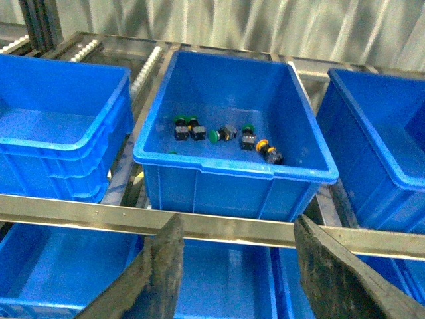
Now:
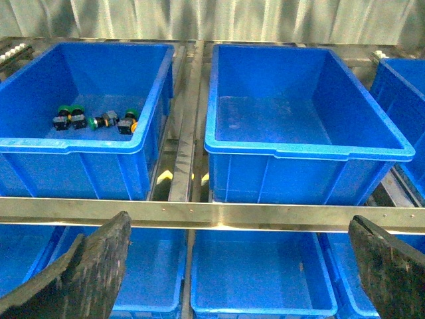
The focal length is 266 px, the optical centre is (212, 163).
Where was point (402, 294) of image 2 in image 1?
on the gripper
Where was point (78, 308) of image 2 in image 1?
on the gripper
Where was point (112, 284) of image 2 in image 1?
on the gripper
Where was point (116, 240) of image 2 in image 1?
on the gripper
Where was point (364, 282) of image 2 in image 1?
on the gripper
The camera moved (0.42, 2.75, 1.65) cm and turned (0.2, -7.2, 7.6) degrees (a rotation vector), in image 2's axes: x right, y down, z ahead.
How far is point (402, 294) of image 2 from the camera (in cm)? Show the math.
In image 1: it moves with the camera, so can't triangulate
Depth ≈ 7.7 cm
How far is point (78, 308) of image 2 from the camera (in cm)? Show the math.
In image 1: it moves with the camera, so can't triangulate
Depth ≈ 6.7 cm
